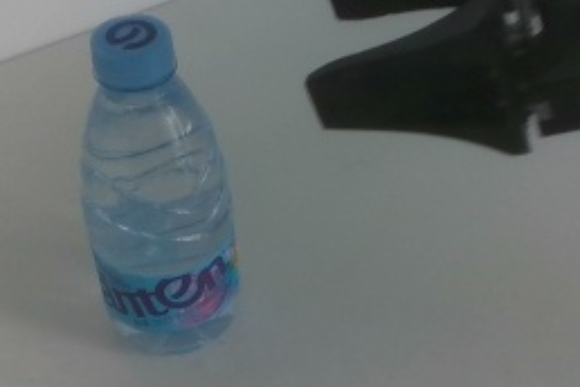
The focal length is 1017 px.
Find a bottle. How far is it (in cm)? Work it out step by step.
Pixel: (165, 189)
Edges: (82, 188), (228, 175)
Span in the image = sqrt((228 - 82)**2 + (188 - 175)**2) = 147 px
Physical span ~ 6.1 cm
Depth = focal length * physical span / span in the image = 1017 * 6.1 / 147 = 42.2 cm
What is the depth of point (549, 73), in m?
0.30
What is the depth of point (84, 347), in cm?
48.2
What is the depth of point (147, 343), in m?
0.47
